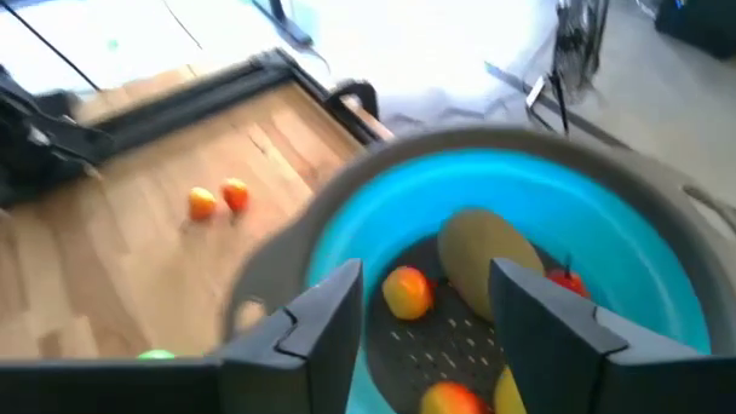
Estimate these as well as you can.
For alignment with the orange fruit seen at [202, 202], the direction of travel is left.
Measured in the wrist cam image, the orange-red fruit seen at [407, 291]'s vertical distance from the end effector's aim line is 7 cm down.
To grasp the yellow-green fruit seen at [479, 239], the jaws have to slide right.
The z-distance from the camera to the orange fruit seen at [202, 202] is 46 cm.
In this image, the depth of the orange-red fruit seen at [407, 291] is roughly 23 cm.
